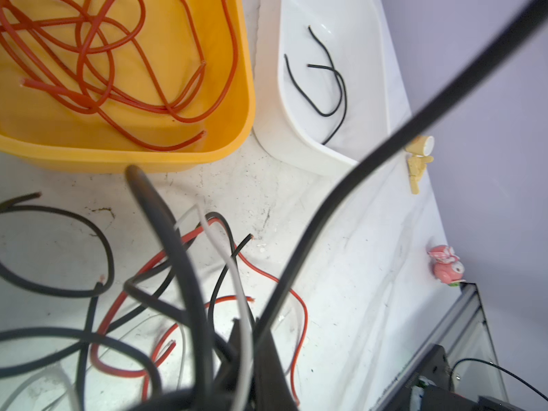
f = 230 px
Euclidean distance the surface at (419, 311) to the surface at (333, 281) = 0.200 m
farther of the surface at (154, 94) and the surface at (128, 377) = the surface at (154, 94)
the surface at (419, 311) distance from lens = 0.387 m
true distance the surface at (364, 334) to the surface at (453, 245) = 0.383 m
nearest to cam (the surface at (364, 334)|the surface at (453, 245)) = the surface at (364, 334)
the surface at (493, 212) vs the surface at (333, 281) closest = the surface at (333, 281)
